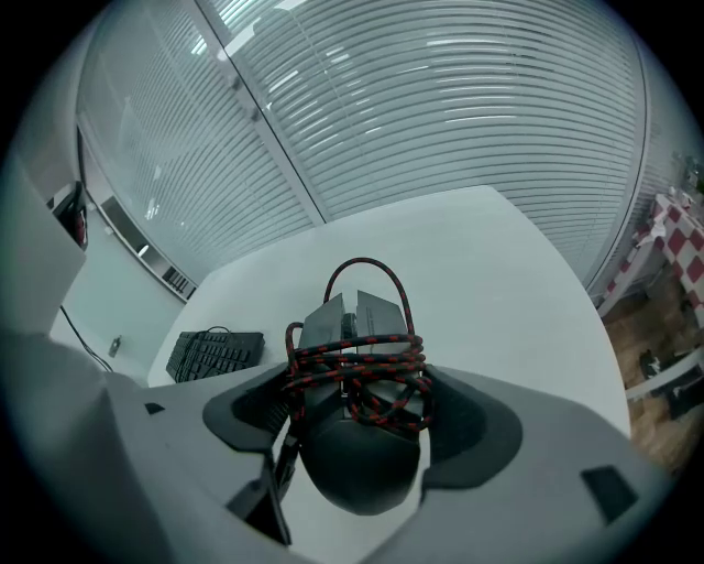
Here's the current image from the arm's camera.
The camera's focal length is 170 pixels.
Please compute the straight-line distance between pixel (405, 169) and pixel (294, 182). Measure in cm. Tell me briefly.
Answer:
It comes to 26.6 cm.
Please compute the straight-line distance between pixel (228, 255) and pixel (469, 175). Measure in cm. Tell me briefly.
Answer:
It comes to 83.5 cm.
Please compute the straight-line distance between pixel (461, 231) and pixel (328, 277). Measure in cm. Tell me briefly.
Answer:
It comes to 21.5 cm.
